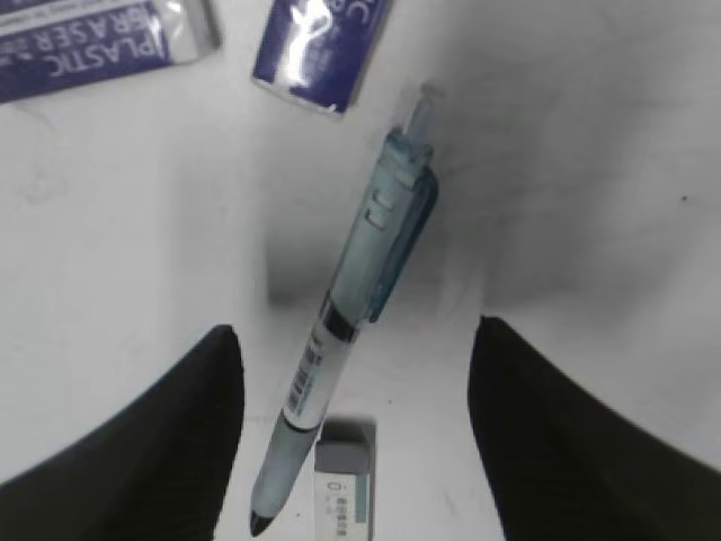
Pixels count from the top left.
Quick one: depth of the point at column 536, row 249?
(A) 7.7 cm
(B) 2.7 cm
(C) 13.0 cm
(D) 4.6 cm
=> (C)
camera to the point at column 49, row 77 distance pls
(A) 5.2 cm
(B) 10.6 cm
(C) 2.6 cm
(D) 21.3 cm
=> (B)
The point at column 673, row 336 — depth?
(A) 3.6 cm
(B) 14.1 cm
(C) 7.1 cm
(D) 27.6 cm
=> (B)
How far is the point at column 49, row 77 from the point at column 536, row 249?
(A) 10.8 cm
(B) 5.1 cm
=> (A)
